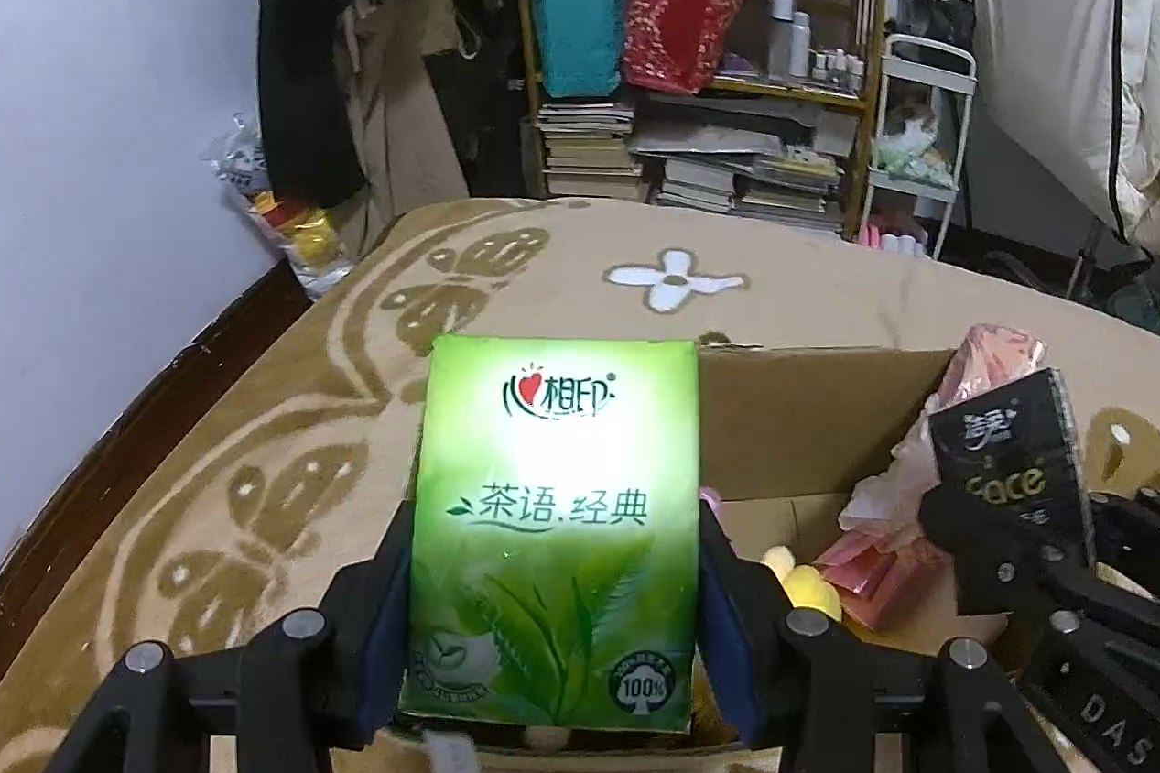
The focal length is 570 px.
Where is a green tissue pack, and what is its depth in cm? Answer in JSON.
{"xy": [554, 558], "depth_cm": 9.1}
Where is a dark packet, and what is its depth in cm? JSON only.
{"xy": [1007, 442], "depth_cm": 11.7}
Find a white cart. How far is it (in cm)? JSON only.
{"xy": [894, 66], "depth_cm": 78.3}
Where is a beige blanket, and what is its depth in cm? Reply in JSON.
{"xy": [285, 488], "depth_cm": 33.0}
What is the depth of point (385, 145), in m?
1.052
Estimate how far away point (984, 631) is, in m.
0.152
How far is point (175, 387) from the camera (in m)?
1.006
